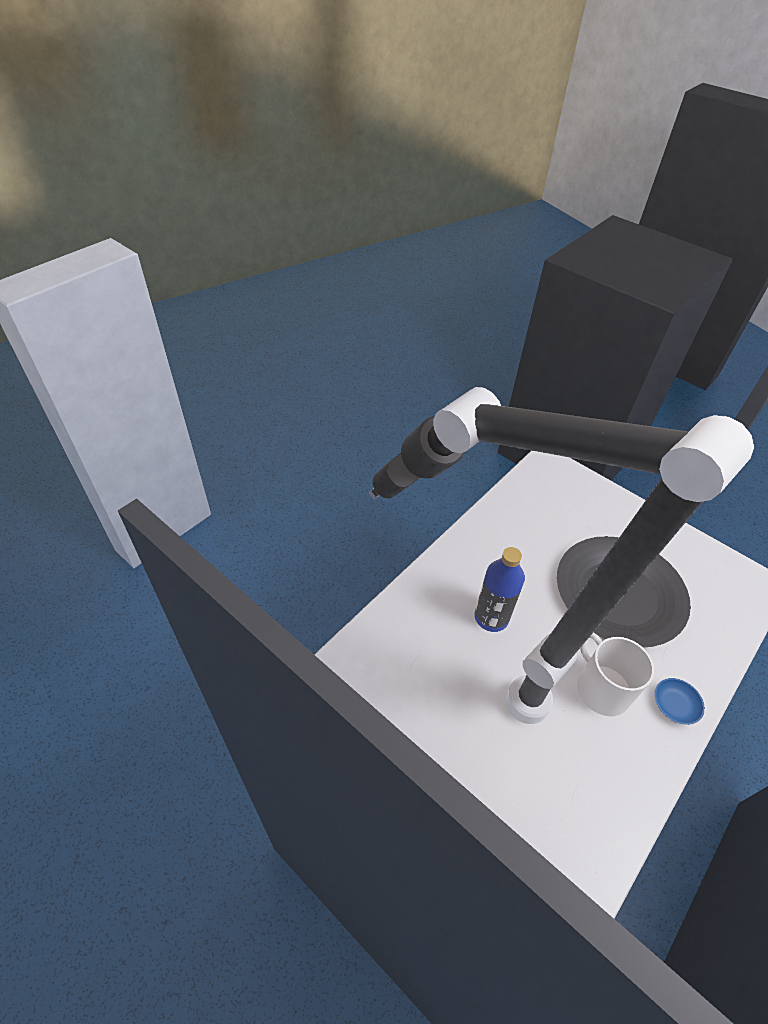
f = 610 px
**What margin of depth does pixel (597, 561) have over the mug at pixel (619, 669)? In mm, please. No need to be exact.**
156 mm

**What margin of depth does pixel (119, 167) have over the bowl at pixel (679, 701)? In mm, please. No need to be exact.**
1691 mm

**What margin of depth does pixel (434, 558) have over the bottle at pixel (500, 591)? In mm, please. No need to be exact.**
198 mm

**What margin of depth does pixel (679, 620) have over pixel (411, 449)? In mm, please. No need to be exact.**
332 mm

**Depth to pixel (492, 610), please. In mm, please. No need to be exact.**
1045 mm

